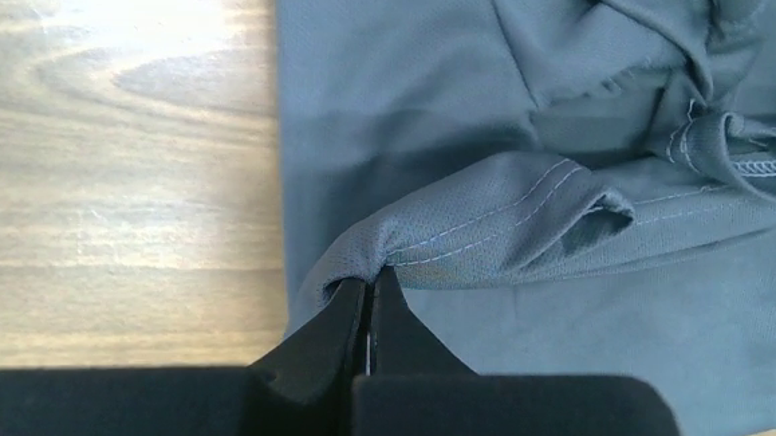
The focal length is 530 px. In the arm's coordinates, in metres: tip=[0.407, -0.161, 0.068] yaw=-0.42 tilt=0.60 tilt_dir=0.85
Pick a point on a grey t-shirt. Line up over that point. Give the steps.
Grey t-shirt: pixel (550, 83)
Spot straight below the gripper: (353, 228)
Gap right in the picture ≈ 0.069 m
Gap up in the picture ≈ 0.051 m
Picture right, in the arm's axes = (cos(yaw), sin(yaw)) = (cos(-0.42), sin(-0.42)) = (0.913, -0.408)
Picture up, in the arm's axes = (-sin(yaw), cos(yaw)) = (0.408, 0.913)
Move = gap right × picture right + gap up × picture up = 0.069 × (0.913, -0.408) + 0.051 × (0.408, 0.913) = (0.084, 0.018) m
Target = tip + move = (0.407, -0.161) + (0.084, 0.018) = (0.491, -0.143) m
Distance to move = √(0.084² + 0.018²) = 0.086 m
Lined up to begin with (within 0.02 m)? 0.086 ≥ 0.02, so no
